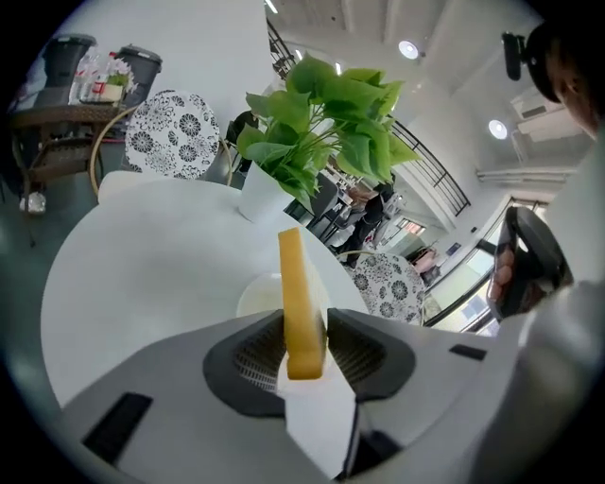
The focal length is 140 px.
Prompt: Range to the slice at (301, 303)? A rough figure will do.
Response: Along the camera's viewing axis, the slice at (301, 303) is 0.10 m out.

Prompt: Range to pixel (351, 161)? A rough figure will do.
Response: Along the camera's viewing axis, pixel (351, 161) is 0.17 m out.

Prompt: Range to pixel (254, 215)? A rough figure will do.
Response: Along the camera's viewing axis, pixel (254, 215) is 0.25 m out.

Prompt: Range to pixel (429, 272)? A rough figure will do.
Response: Along the camera's viewing axis, pixel (429, 272) is 2.69 m out.

